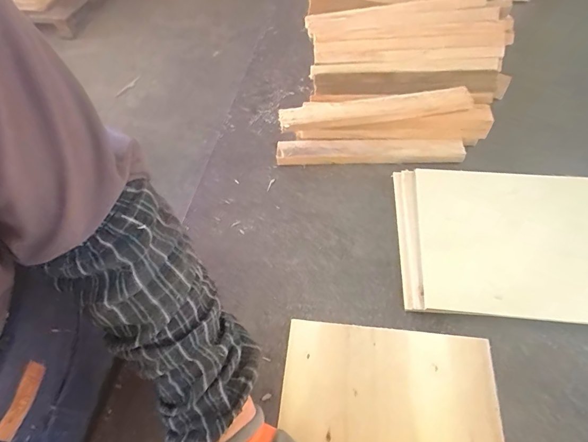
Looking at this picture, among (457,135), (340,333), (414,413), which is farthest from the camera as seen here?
(457,135)

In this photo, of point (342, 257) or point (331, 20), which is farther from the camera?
point (331, 20)

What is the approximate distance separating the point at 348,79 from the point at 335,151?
0.440 ft

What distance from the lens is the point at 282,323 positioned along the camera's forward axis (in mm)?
500

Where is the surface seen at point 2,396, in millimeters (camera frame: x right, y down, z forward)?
(-231, 139, 310)

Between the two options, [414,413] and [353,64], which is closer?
[414,413]

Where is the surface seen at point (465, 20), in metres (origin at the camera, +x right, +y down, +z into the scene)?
(0.279, -0.325, 0.636)

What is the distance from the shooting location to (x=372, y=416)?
413mm

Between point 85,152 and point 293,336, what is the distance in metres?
0.31

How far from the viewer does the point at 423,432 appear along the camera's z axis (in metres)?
0.40

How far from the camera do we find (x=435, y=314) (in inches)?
19.54

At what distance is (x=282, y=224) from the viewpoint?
1.925ft

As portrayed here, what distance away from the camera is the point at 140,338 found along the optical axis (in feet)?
1.01

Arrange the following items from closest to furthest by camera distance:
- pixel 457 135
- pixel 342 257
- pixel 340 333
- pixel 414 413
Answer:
pixel 414 413 < pixel 340 333 < pixel 342 257 < pixel 457 135

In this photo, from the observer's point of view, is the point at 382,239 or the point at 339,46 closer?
the point at 382,239

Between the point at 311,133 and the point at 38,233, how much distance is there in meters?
0.46

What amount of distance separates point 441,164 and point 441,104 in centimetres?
9.5

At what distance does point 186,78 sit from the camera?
196.6 centimetres

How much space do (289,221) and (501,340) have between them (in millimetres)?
318

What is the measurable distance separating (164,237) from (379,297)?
30.9cm

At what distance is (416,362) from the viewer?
44.1 centimetres

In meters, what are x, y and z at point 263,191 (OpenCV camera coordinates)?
(-0.049, -0.048, 0.630)

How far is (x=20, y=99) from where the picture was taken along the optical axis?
8.39 inches
